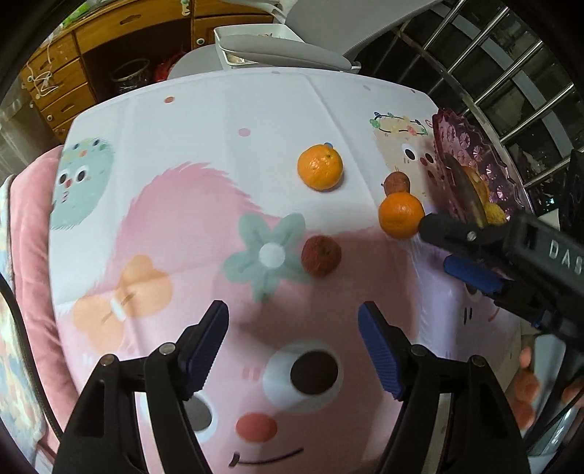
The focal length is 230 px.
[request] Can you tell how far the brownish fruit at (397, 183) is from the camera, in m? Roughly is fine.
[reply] 0.21
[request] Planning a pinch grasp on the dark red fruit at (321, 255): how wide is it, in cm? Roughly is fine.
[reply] 3
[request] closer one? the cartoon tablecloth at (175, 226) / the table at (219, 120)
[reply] cartoon tablecloth
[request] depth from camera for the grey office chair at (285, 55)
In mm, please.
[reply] 247
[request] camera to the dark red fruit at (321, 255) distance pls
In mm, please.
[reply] 168
